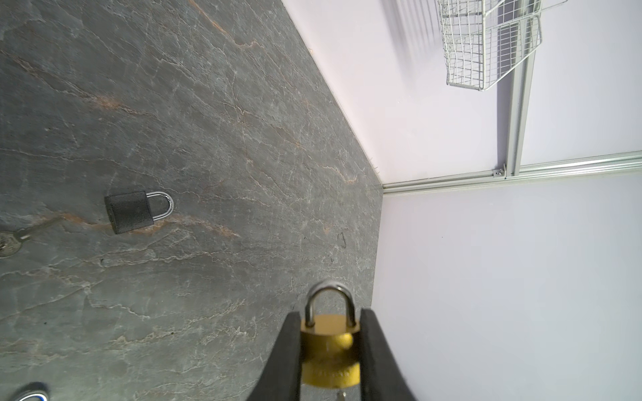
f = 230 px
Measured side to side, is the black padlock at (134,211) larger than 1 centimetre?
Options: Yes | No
Yes
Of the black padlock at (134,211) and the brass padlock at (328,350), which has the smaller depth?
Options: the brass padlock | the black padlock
the brass padlock
